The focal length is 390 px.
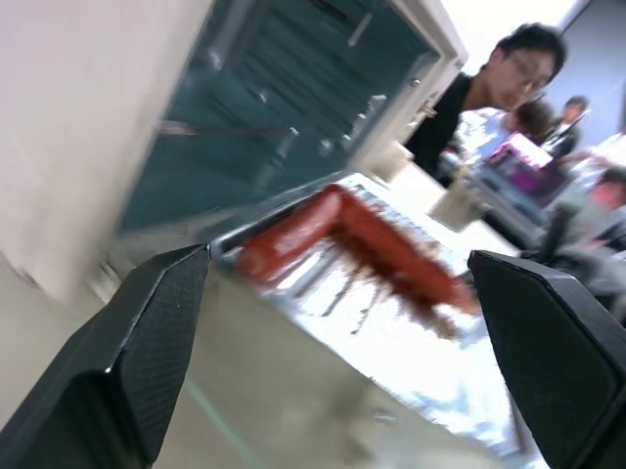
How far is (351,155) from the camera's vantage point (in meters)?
0.42

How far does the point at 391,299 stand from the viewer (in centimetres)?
24.1

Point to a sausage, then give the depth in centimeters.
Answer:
(371, 234), 25.7 centimeters

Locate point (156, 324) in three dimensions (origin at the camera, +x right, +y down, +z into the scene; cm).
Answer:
(-2.8, 1.6, 6.9)

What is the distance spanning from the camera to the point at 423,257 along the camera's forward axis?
0.25 m

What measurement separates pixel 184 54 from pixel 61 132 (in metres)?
0.05

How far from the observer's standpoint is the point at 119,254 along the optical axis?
16.6cm

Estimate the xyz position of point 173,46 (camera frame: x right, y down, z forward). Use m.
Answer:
(-0.040, -0.054, 0.109)

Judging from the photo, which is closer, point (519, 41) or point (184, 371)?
point (184, 371)

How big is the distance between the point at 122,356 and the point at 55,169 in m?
0.11

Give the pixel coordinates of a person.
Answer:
(490, 87)

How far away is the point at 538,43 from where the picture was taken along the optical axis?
938mm

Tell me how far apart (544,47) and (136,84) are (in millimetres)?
1112

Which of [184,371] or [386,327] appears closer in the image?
[184,371]

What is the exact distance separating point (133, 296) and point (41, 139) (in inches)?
3.82

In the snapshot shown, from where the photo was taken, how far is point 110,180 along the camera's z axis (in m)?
0.13

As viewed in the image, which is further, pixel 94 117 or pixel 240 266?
pixel 240 266

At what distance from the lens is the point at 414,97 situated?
36.6cm

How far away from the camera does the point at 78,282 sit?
0.17 meters
